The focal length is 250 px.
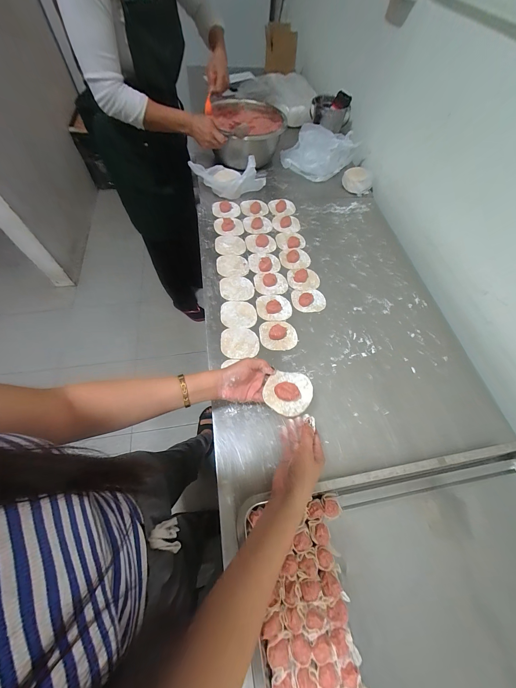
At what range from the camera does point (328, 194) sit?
0.84 m

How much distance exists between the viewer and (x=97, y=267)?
1740 millimetres

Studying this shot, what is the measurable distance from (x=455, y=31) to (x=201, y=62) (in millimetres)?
995

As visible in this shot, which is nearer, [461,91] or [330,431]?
[330,431]

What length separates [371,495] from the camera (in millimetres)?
450

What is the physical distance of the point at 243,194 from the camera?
833mm

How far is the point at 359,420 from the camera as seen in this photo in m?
0.52

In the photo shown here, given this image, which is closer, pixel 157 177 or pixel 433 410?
pixel 433 410

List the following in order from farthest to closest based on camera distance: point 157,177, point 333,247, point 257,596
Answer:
point 157,177 → point 333,247 → point 257,596

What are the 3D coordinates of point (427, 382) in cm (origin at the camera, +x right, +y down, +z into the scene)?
(37.3, 8.5, 55.9)

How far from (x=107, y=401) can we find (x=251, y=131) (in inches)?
33.97

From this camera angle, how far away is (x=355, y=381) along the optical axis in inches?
21.85

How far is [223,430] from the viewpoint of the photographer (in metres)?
0.49

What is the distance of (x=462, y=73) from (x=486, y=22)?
0.11m

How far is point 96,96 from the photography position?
0.77 meters

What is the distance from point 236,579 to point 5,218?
5.782 ft

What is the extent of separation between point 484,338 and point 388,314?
0.21 m

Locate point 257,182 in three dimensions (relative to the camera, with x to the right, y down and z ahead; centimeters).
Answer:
(-0.3, -52.6, 82.4)

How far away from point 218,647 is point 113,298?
182.5 cm

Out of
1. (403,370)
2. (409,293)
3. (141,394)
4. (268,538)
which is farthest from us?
(409,293)

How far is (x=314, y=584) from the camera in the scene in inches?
14.45

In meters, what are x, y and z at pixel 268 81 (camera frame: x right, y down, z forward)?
(0.043, -1.086, 1.047)

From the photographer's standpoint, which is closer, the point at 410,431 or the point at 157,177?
the point at 410,431
